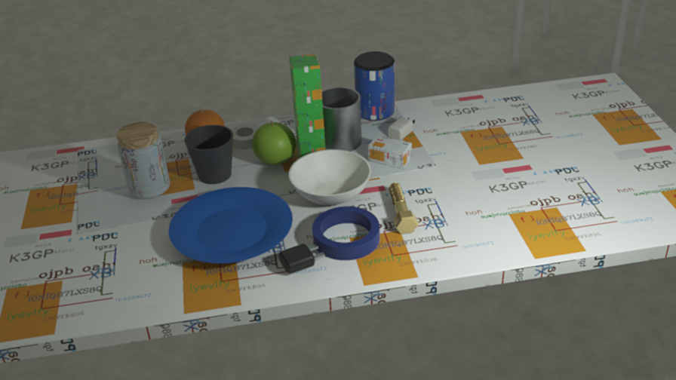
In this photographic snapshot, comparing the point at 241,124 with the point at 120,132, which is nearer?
the point at 120,132

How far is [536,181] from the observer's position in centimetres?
131.7

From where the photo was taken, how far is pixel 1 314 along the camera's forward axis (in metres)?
1.12

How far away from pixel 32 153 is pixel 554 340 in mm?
1303

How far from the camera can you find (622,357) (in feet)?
6.41

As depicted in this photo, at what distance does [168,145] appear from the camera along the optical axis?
1457 mm

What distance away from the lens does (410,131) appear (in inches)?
56.91

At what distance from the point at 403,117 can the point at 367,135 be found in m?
0.07

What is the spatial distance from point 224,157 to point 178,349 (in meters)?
0.88

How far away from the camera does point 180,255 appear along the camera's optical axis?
3.952ft

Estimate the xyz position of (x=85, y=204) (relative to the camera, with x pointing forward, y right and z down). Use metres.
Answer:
(1.319, -0.414, 0.024)

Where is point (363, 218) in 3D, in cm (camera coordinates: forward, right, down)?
(122.9, 3.9, 4.3)

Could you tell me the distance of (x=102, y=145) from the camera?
1.47 m

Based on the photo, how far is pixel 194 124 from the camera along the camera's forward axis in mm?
1402

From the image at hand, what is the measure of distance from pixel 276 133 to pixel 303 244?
0.826 ft

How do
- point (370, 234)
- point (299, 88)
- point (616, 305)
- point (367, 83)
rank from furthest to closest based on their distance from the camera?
point (616, 305), point (367, 83), point (299, 88), point (370, 234)

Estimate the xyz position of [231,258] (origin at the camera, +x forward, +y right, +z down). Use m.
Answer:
(1.170, -0.155, 0.099)

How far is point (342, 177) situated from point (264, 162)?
0.14m

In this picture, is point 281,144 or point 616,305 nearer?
point 281,144

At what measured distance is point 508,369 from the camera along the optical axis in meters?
1.94

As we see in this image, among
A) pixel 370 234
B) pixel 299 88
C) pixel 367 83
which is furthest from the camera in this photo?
pixel 367 83

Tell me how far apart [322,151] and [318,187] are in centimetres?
6.3

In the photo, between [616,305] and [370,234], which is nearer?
[370,234]
